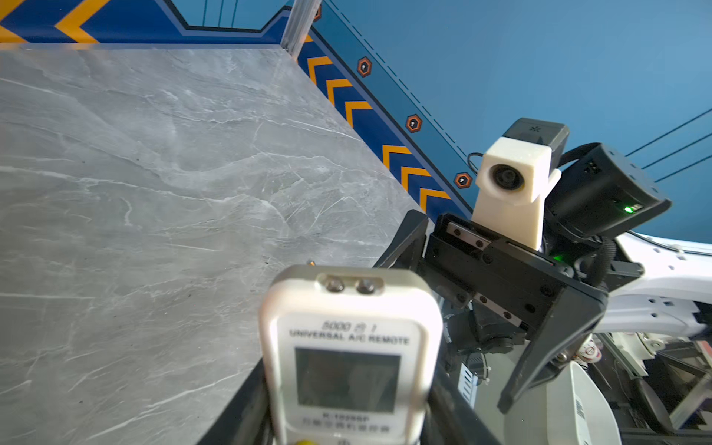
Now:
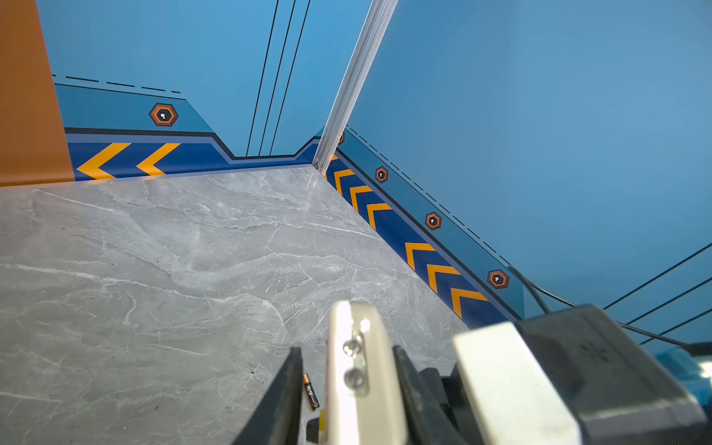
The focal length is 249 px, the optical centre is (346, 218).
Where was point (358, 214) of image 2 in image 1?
[338, 113]
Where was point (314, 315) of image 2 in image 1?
[310, 213]
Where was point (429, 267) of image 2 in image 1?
[403, 169]
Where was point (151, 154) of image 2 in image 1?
[73, 10]
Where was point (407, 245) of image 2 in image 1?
[385, 147]
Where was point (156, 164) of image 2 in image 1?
[83, 26]
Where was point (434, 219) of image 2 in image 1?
[415, 122]
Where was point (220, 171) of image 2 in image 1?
[172, 44]
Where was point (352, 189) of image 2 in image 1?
[328, 82]
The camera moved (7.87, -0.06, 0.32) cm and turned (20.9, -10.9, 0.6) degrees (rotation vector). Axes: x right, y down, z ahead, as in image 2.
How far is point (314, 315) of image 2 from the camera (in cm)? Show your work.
Same point in image 1: (310, 213)
Lens distortion: small
With the camera's turn undone = (310, 213) rotated by (-20.9, 10.9, -0.6) degrees = (358, 307)
Shift in x = 358 - 314 = 44 px
Pixels from centre = 358 - 346 = 12 px
Depth = (focal length · move right - pixels from centre · move ahead) / shift = (249 · 7.87 - 12 · 0.32) / 44 = (1959.63 - 3.84) / 44 = 1955.79 / 44 = 44.4 cm
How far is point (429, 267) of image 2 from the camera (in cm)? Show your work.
Same point in image 1: (403, 169)
Lens distortion: small
With the camera's turn undone = (403, 169) rotated by (-20.9, 10.9, -0.6) degrees = (456, 260)
Shift in x = 456 - 429 = 27 px
Pixels from centre = 456 - 346 = 110 px
Depth = (focal length · move right - pixels from centre · move ahead) / shift = (249 · 7.87 - 110 · 0.32) / 27 = (1959.63 - 35.2) / 27 = 1924.43 / 27 = 71.3 cm
